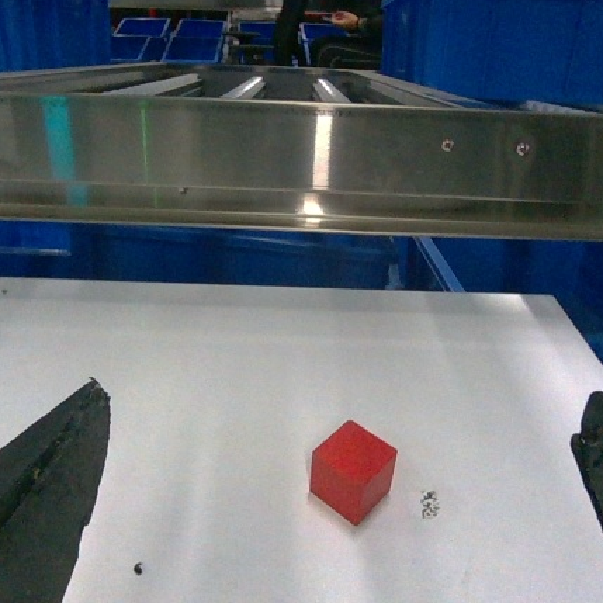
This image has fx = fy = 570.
How wide do my fingers need to spread to hold the magnetic block seen at (x=352, y=471)? Use a full sentence.
=> The physical width of the magnetic block seen at (x=352, y=471) comes out to 4.9 centimetres.
How distant is the magnetic block seen at (x=352, y=471) from the white tabletop seen at (x=184, y=352)? Use a full sentence.
=> The estimated distance from the magnetic block seen at (x=352, y=471) to the white tabletop seen at (x=184, y=352) is 19.2 centimetres.
What depth would a depth sensor at the camera report for the magnetic block seen at (x=352, y=471)? Use a full sentence.
=> The magnetic block seen at (x=352, y=471) sits 30.8 centimetres from the camera.
